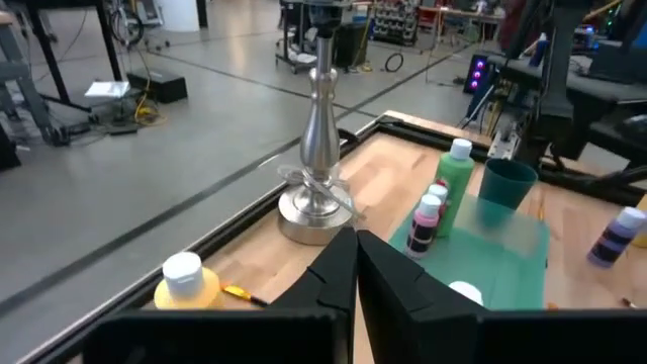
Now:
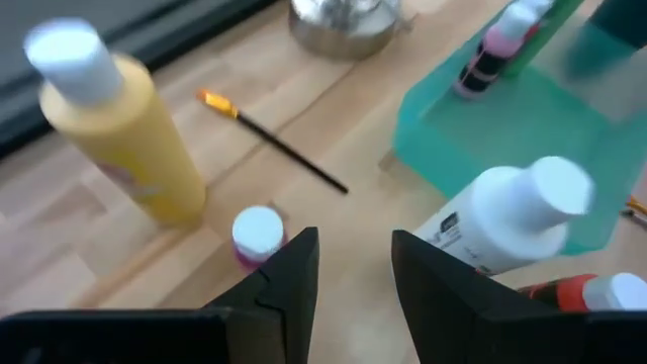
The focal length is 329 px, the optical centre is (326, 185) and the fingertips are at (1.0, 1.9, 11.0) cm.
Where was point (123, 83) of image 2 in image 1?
[204, 283]
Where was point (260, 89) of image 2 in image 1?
[265, 276]
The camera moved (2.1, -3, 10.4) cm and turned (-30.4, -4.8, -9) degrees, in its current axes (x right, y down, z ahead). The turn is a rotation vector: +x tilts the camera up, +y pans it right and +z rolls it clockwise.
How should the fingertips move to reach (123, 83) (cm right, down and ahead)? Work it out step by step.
Match in image 1: (204, 283)
Lens distortion: small
Without the rotation = (204, 283) rotated by (30.4, 4.8, 9) degrees = (235, 87)
Disparity in x = 235 - 123 = 112 px
Pixels from centre = 235 - 326 = -91 px
Depth = (focal length × move right - pixels from centre × move ahead) / disparity = (329 × 2.1 - (-91) × 10.4) / 112 = (690.9 - (-946.4)) / 112 = 1637.3 / 112 = 14.6 cm
Right of the camera = (x - centre x) × depth / focal length = (123 - 326) × 14.6 / 329 = -9.0 cm
Down from the camera = (y - centre y) × depth / focal length = (83 - 185) × 14.6 / 329 = -4.5 cm
Offset = (right, down, depth) - fingertips = (-9.0, -4.5, 14.6) - (1.0, 1.9, 11.0) = (-10.0, -6.4, 3.6) cm
Between the fingers? no
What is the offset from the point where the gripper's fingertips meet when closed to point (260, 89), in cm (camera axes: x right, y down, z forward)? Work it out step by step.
Match in image 1: (265, 276)
Lens distortion: small
Without the rotation = (265, 276) rotated by (30.4, 4.8, 9) degrees = (294, 89)
Disparity in x = 294 - 260 = 34 px
Pixels from centre = 294 - 326 = -32 px
Depth = (focal length × move right - pixels from centre × move ahead) / disparity = (329 × 2.1 - (-32) × 10.4) / 34 = (690.9 - (-332.8)) / 34 = 1023.7 / 34 = 30.1 cm
Right of the camera = (x - centre x) × depth / focal length = (260 - 326) × 30.1 / 329 = -6.0 cm
Down from the camera = (y - centre y) × depth / focal length = (89 - 185) × 30.1 / 329 = -8.8 cm
Offset = (right, down, depth) - fingertips = (-6.0, -8.8, 30.1) - (1.0, 1.9, 11.0) = (-7.0, -10.7, 19.1) cm
Between the fingers? no
